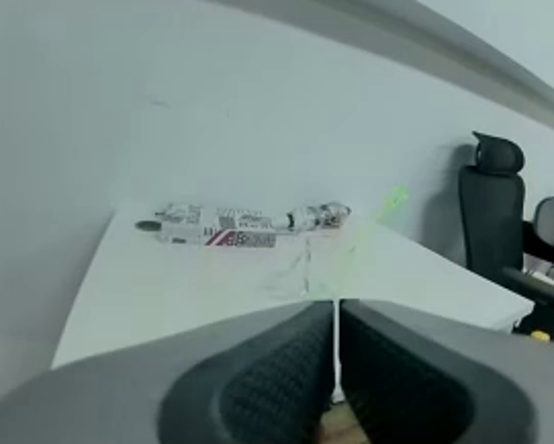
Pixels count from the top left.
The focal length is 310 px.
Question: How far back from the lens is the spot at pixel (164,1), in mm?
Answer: 643 mm

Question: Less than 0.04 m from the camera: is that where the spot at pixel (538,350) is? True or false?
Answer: false

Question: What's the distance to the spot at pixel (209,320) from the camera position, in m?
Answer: 0.467 m

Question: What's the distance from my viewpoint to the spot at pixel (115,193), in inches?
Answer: 30.5 in

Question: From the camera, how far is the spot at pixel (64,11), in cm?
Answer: 57.6 cm

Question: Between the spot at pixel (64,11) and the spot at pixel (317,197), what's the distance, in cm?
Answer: 87.7 cm

